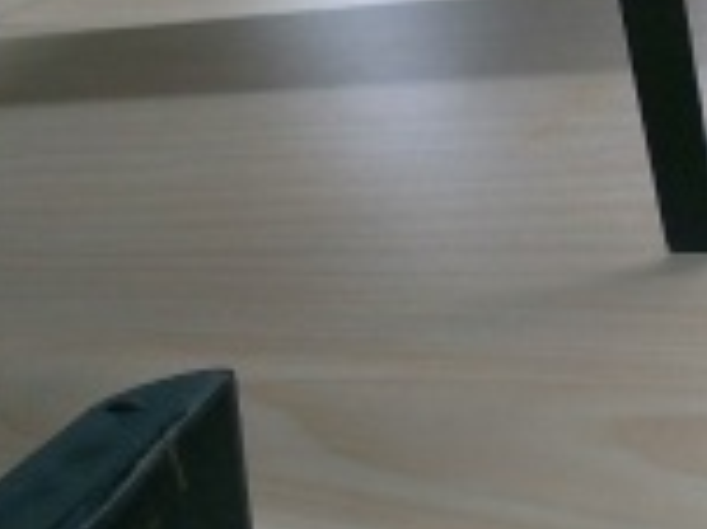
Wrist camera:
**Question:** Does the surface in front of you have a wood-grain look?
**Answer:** Yes, it does.

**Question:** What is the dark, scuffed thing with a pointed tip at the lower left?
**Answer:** It looks like one of my gripper's fingers.

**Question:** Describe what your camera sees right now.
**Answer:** A pale, wood-grained surface fills most of the view, with a soft patch of reflected light and a darker grey band across the top. A dark, worn-looking piece with a pointed top pokes in at the lower left, probably one of my gripper's fingers. A straight black bar comes down at the upper right.

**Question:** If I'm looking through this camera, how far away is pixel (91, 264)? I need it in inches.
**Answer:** It's 9.9 in away.

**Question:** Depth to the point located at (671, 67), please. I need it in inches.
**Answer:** Its depth is about 6.5 in.

